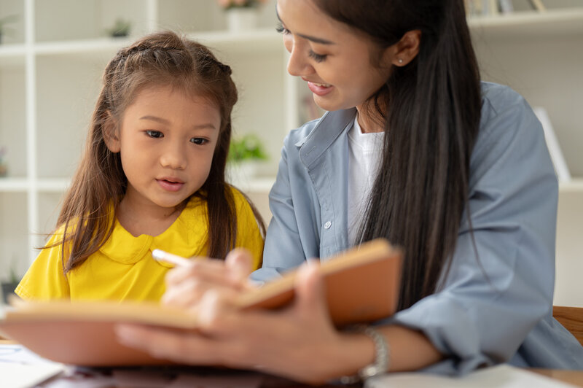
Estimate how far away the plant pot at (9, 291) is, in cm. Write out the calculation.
Endpoints: (8, 281), (8, 304)
Real size ≈ 9.4 cm
Apparent size = 304 - 281 = 23 px
Focal length ≈ 580 px
Depth = focal length × real size / apparent size = 580 × 9.4 / 23 = 237.0 cm
